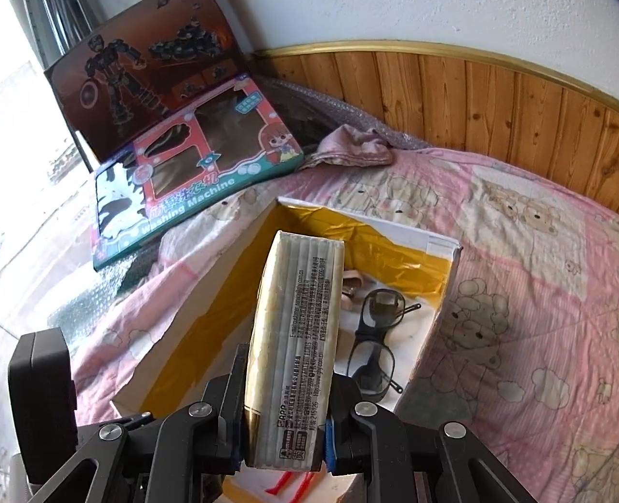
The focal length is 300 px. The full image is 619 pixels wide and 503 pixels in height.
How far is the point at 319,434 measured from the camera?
2.88 inches

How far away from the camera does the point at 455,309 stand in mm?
340

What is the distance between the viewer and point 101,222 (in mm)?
531

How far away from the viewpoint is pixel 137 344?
15.88 inches

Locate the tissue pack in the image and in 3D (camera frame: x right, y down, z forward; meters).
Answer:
(296, 333), at (-0.003, 0.023, 0.083)

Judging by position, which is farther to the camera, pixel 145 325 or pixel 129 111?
pixel 129 111

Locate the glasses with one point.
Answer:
[371, 342]

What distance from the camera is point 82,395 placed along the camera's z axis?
13.60 inches

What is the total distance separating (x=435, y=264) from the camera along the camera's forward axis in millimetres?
294

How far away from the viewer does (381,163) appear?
0.552 metres

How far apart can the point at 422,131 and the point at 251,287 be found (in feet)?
1.558

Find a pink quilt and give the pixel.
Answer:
(547, 294)

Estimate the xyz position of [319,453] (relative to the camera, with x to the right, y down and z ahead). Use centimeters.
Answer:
(0.4, 5.7, 7.1)

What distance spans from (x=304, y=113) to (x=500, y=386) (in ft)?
2.140

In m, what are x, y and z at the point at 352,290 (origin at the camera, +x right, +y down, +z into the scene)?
(0.055, 0.049, 0.374)

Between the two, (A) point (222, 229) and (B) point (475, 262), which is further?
(A) point (222, 229)

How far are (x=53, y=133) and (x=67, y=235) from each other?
1.807 meters

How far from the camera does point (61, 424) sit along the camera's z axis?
0.067m

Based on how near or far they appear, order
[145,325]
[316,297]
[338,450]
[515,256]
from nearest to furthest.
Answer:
[338,450], [316,297], [515,256], [145,325]

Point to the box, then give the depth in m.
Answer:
(407, 236), 0.293 m

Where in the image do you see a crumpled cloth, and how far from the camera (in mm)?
(354, 150), 562 mm

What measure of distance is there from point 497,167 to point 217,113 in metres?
0.589
